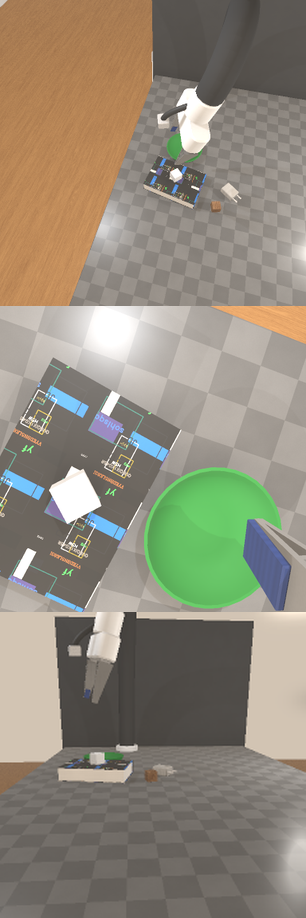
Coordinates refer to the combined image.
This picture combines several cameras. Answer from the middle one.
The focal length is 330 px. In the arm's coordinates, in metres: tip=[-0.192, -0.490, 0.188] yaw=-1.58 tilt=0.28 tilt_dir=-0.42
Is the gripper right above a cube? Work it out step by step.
Cube: at (74, 496)
Going straight down, the gripper lands at: (82, 481)
Gap right in the image: about -0.006 m
Gap up in the image: about -0.011 m
Image right, in the arm's axes = (cos(yaw), sin(yaw)) = (cos(-1.58), sin(-1.58)) = (-0.009, -1.000)
Image up, in the arm's axes = (-sin(yaw), cos(yaw)) = (1.000, -0.009)
Move = gap right * image right + gap up * image up = -0.006 * (-0.009, -1.000) + (-0.011) * (1.000, -0.009) = (-0.011, 0.006) m
Goal = tip + move = (-0.192, -0.490) + (-0.011, 0.006) = (-0.203, -0.484) m
Length of the move = sqrt((-0.011)^2 + 0.006^2) = 0.013 m
Lined up (within 0.02 m)? 0.013 < 0.02, so yes
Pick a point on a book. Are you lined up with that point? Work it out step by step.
Book: at (49, 454)
Going straight down, the gripper lands at: (82, 481)
Gap right in the image: about -0.026 m
Gap up in the image: about 0.019 m
Image right, in the arm's axes = (cos(yaw), sin(yaw)) = (cos(-1.58), sin(-1.58)) = (-0.009, -1.000)
Image up, in the arm's axes = (-sin(yaw), cos(yaw)) = (1.000, -0.009)
Move = gap right * image right + gap up * image up = -0.026 * (-0.009, -1.000) + 0.019 * (1.000, -0.009) = (0.019, 0.026) m
Goal = tip + move = (-0.192, -0.490) + (0.019, 0.026) = (-0.173, -0.464) m
Length of the move = sqrt(0.019^2 + 0.026^2) = 0.032 m
Lined up (within 0.02 m)? 0.032 >= 0.02, so no
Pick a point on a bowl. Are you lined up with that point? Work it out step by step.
Bowl: at (206, 536)
Going straight down, the gripper lands at: (82, 481)
Gap right in the image: about 0.117 m
Gap up in the image: about -0.064 m
Image right, in the arm's axes = (cos(yaw), sin(yaw)) = (cos(-1.58), sin(-1.58)) = (-0.009, -1.000)
Image up, in the arm's axes = (-sin(yaw), cos(yaw)) = (1.000, -0.009)
Move = gap right * image right + gap up * image up = 0.117 * (-0.009, -1.000) + (-0.064) * (1.000, -0.009) = (-0.065, -0.116) m
Goal = tip + move = (-0.192, -0.490) + (-0.065, -0.116) = (-0.257, -0.606) m
Length of the move = sqrt((-0.065)^2 + (-0.116)^2) = 0.133 m
Lined up (within 0.02 m)? 0.133 >= 0.02, so no
